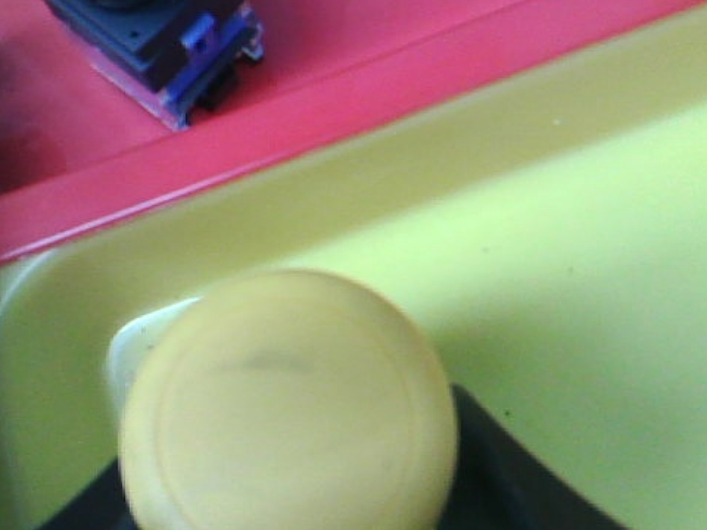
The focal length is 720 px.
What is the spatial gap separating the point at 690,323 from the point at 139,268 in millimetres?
120

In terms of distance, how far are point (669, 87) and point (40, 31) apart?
6.09 inches

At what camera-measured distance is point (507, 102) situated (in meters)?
0.150

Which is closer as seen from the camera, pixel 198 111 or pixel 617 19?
pixel 617 19

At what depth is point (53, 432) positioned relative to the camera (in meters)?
0.141

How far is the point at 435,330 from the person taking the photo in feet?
0.541

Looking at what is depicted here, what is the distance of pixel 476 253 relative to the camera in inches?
6.64

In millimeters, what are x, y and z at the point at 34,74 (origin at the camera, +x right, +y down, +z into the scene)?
(-82, -49, 182)

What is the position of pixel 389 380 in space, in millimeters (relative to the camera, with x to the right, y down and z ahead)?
(4, 13, 80)

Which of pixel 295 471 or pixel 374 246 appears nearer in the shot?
pixel 295 471

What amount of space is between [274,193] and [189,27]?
0.038m

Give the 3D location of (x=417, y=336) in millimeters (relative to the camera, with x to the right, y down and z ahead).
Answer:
(7, 8, 86)

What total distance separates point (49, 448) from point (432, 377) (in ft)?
0.297

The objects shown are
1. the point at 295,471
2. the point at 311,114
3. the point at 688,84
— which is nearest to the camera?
the point at 295,471

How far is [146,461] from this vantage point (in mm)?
77

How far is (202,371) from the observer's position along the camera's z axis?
0.260ft

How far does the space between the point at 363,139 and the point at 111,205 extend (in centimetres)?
5.1

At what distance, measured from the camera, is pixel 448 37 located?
0.148 m

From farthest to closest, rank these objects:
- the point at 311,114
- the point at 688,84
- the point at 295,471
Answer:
1. the point at 688,84
2. the point at 311,114
3. the point at 295,471

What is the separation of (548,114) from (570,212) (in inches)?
1.00

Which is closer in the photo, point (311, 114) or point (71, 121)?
point (311, 114)

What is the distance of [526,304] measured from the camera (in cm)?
16.6

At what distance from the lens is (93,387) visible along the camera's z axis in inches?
6.24
